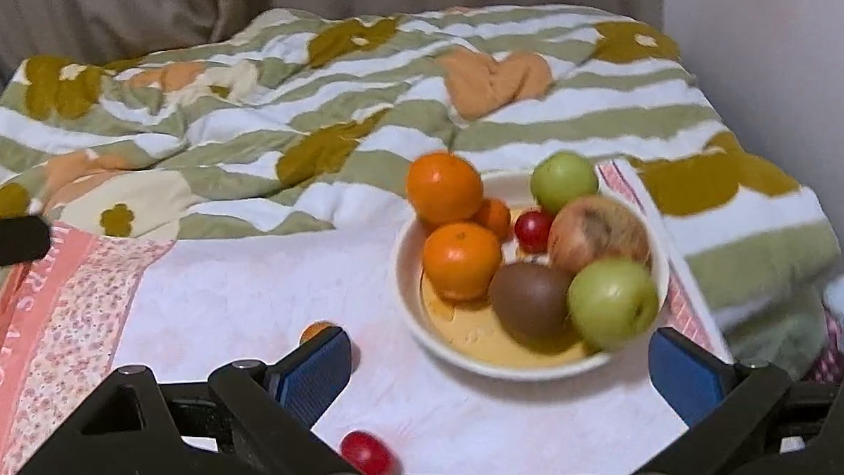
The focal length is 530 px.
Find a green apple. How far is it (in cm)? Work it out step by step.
Pixel: (612, 299)
Edges: (573, 324), (651, 277)
Size in the image = sqrt((651 - 573)^2 + (324 - 277)^2) = 91 px
Physical size: about 5.4 cm
Depth = focal length * physical size / size in the image = 530 * 5.4 / 91 = 31.5 cm
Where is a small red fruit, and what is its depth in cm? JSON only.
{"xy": [533, 225], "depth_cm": 40.9}
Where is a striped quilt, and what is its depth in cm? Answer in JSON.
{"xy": [298, 124], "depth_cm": 93.8}
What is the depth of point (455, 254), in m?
0.365
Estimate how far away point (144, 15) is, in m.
1.152
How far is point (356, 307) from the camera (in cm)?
38.9
